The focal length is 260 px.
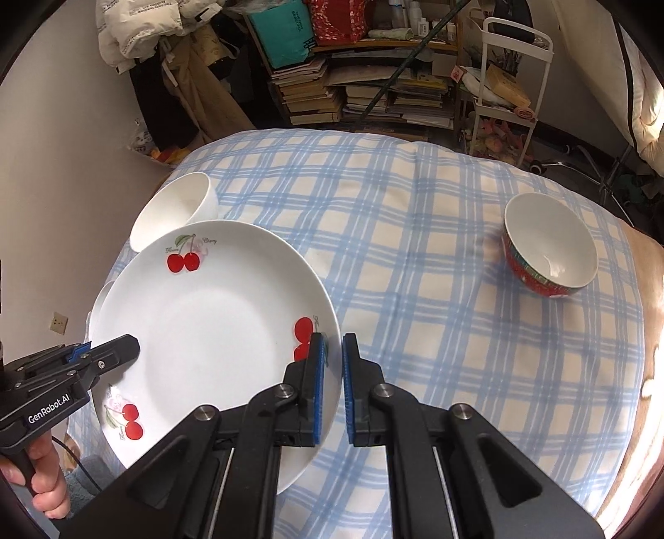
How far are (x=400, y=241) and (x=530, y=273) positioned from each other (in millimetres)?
131

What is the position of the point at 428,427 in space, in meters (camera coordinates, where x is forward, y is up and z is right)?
(0.065, -0.047, 0.030)

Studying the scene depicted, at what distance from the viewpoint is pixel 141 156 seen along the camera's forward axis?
0.782 meters

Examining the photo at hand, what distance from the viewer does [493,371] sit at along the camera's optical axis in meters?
0.175

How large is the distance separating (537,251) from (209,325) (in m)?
0.310

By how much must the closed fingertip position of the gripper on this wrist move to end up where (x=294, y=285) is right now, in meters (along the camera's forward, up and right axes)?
(0.019, 0.030, -0.023)

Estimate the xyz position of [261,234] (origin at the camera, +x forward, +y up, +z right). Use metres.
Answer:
(0.155, 0.025, -0.044)

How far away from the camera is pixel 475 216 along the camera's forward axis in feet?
0.772

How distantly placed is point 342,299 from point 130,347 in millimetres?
183

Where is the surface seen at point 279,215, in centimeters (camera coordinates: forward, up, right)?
(29.2, 7.0, -6.1)

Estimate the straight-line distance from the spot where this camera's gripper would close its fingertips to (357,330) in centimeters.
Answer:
8.9

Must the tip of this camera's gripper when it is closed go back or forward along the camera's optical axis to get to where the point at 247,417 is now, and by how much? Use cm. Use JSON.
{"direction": "back", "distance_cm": 6.5}

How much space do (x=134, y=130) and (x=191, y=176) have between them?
3.053 feet

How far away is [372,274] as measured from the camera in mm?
237

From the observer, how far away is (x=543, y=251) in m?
0.204

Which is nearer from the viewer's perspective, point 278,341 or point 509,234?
point 278,341

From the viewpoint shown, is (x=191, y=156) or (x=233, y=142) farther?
(x=191, y=156)

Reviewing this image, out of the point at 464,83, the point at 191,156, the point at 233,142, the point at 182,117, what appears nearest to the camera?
the point at 233,142

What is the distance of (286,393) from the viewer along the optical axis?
3.06 inches

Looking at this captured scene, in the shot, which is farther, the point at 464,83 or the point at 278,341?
the point at 464,83

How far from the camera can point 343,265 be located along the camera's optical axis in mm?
243

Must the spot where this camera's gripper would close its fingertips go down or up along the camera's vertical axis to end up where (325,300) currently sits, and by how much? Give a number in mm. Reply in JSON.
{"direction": "up", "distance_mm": 23}

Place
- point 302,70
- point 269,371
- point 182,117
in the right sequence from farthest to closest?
point 182,117, point 302,70, point 269,371

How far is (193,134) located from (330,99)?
564 mm

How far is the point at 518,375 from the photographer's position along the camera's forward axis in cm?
16.6

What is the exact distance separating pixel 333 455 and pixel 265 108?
1.168m

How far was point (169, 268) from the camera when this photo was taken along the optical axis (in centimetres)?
16.6
